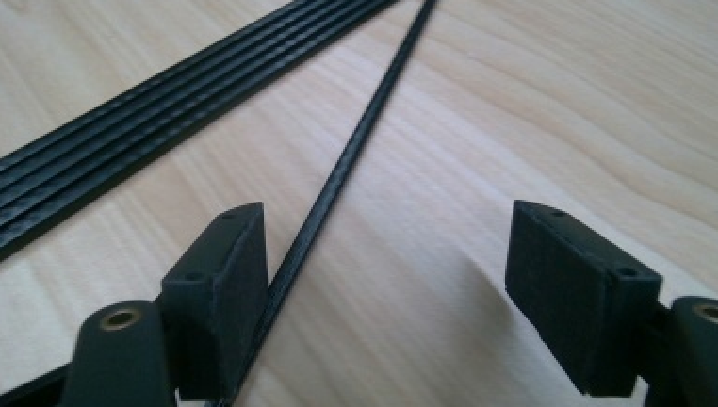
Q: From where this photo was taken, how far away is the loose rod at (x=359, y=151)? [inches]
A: From the lens, the loose rod at (x=359, y=151) is about 5.1 inches away.
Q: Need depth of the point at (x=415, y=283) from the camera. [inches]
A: The camera depth at the point at (x=415, y=283) is 4.4 inches.
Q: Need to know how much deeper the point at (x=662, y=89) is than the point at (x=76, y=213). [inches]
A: The point at (x=662, y=89) is farther from the camera than the point at (x=76, y=213) by 1.1 inches.
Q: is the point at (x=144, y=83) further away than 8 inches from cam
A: No
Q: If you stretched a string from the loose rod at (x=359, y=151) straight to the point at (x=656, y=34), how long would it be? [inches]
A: The straight-line distance between the loose rod at (x=359, y=151) and the point at (x=656, y=34) is 5.0 inches.
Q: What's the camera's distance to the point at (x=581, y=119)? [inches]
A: The point at (x=581, y=119) is at a depth of 5.4 inches.
